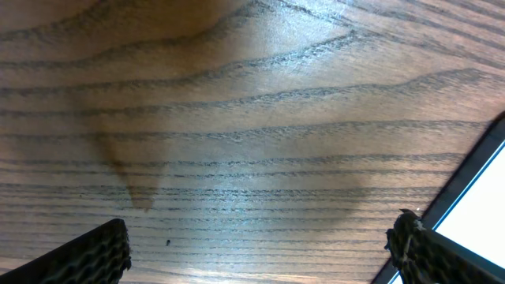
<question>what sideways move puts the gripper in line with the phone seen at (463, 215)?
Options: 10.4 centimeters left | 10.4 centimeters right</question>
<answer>10.4 centimeters right</answer>
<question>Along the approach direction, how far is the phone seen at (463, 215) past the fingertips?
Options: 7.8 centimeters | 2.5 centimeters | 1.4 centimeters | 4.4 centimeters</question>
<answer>2.5 centimeters</answer>
